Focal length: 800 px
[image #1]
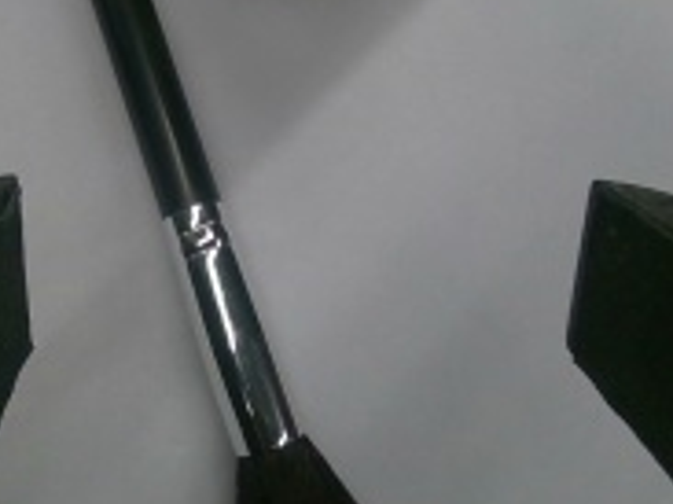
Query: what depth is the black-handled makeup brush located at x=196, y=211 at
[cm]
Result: Estimated at 15.0 cm.
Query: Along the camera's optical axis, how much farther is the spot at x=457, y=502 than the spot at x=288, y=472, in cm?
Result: The spot at x=457, y=502 is farther by 2.3 cm.
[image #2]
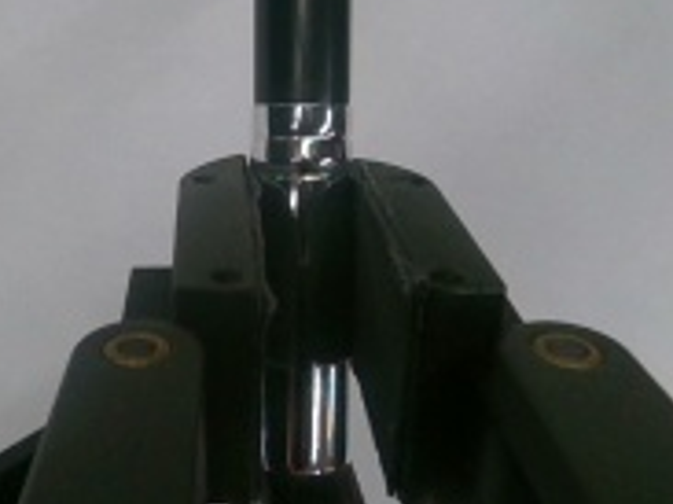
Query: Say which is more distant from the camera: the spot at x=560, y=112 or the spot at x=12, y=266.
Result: I'd go with the spot at x=560, y=112.
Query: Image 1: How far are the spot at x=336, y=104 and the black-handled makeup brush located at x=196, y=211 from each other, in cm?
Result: Straight line: 4.1 cm.
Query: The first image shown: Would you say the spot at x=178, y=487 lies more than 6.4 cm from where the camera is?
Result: Yes.
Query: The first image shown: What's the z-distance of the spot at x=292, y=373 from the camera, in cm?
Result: About 16.1 cm from the camera.
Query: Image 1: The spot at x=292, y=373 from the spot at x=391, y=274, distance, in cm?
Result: That's roughly 2.9 cm.
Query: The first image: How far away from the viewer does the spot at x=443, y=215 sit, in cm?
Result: The spot at x=443, y=215 sits about 17.4 cm away.
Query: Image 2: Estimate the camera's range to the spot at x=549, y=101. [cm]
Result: About 21.3 cm.
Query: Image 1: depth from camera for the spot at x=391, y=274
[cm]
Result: Roughly 16.9 cm from the viewpoint.
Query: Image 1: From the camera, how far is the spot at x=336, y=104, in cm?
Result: The depth is 17.1 cm.
